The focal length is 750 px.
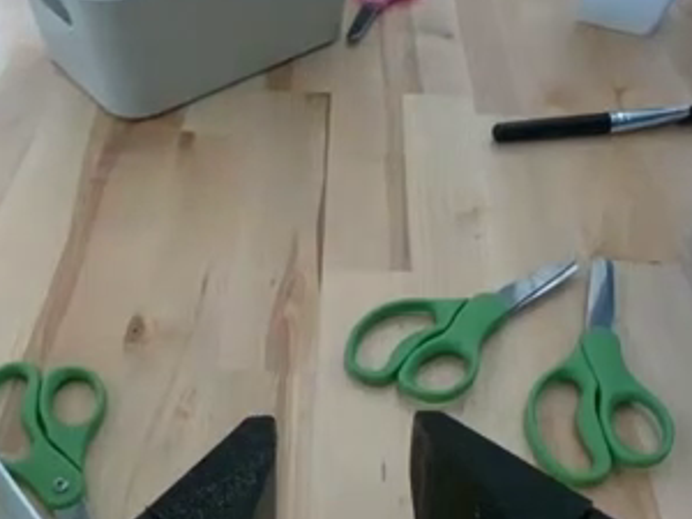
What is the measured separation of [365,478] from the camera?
0.941 feet

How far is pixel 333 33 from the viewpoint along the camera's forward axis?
0.51 meters

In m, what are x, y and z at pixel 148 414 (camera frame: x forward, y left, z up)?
(0.303, 0.083, -0.064)

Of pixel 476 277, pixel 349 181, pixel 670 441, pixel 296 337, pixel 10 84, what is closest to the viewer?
pixel 670 441

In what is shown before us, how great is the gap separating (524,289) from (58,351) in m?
0.21

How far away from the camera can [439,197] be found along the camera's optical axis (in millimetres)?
409

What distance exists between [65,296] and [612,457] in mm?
250

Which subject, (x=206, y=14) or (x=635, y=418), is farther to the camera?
(x=206, y=14)

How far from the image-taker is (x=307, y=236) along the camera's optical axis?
38.3 centimetres

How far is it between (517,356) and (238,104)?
9.32 inches

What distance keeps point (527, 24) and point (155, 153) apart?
0.28 m

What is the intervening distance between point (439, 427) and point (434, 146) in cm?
35.4

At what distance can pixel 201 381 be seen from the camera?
316mm

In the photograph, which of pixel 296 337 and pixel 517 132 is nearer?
pixel 296 337

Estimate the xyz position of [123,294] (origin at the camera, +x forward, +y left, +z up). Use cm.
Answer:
(35.0, 10.7, -1.7)

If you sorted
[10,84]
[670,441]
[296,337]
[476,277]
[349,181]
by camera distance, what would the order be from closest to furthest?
[670,441], [296,337], [476,277], [349,181], [10,84]

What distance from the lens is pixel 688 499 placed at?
11.33 inches

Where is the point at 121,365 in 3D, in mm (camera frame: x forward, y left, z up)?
(320, 100, -47)

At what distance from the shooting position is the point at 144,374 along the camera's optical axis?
317 mm

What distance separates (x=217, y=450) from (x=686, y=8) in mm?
579

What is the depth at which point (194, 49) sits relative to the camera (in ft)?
1.44

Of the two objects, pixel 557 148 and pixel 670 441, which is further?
pixel 557 148

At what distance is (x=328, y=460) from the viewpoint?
0.958ft
